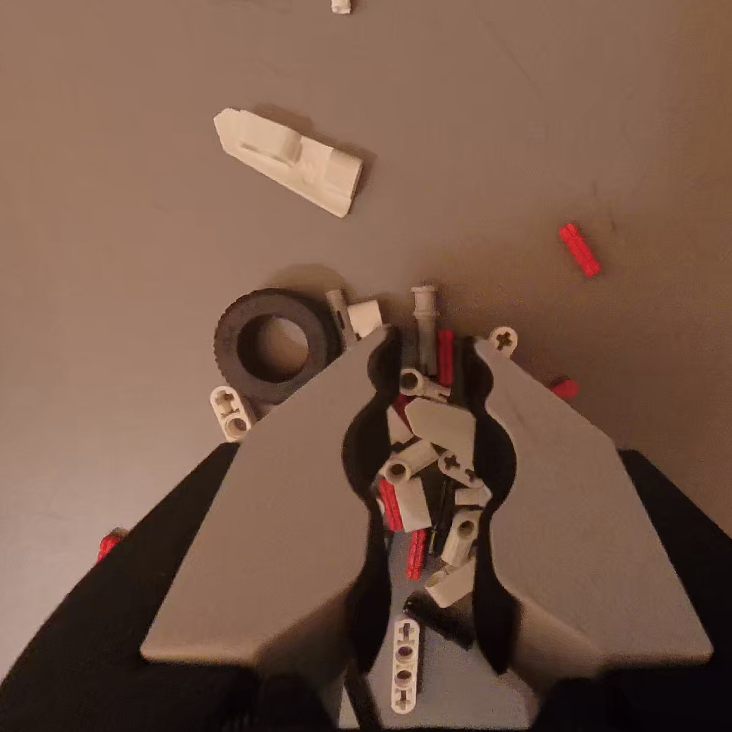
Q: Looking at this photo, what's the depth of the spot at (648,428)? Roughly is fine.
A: It's 15 cm away.
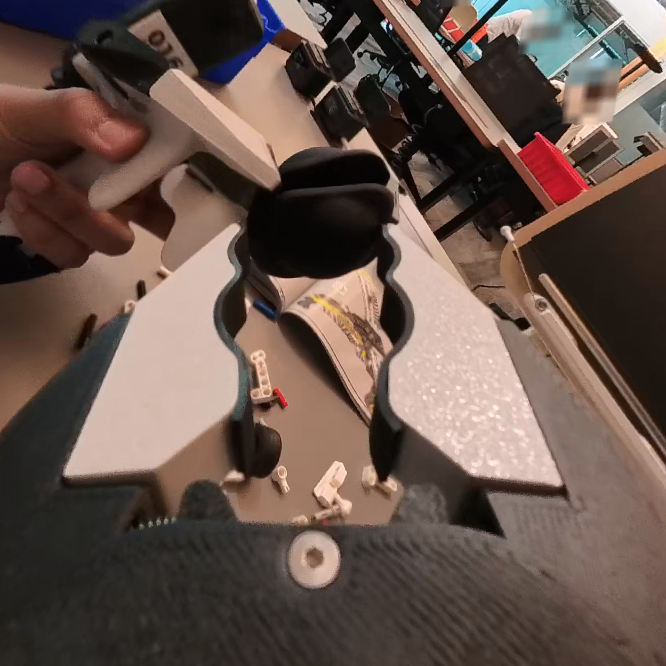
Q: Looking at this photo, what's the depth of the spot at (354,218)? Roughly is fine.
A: It's 13 cm away.
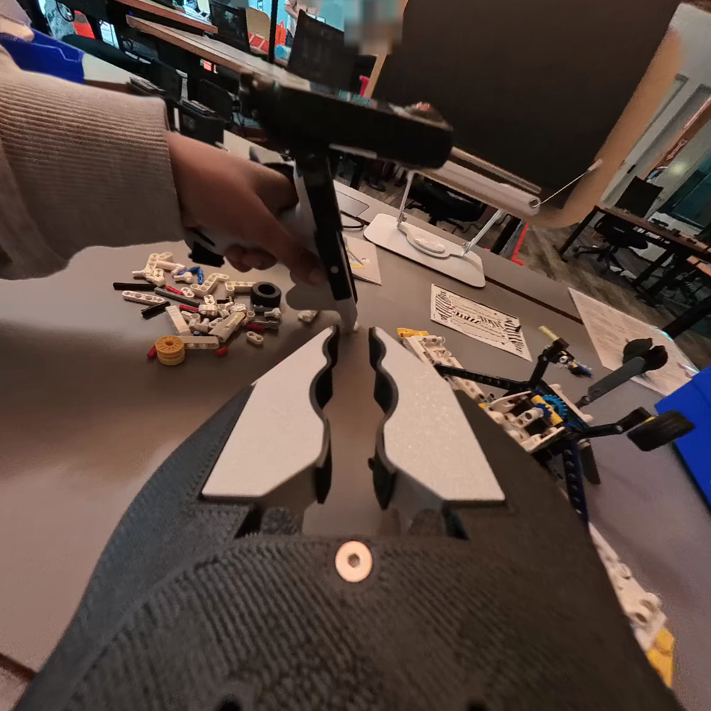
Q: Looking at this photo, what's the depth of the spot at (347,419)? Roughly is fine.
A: It's 24 cm away.
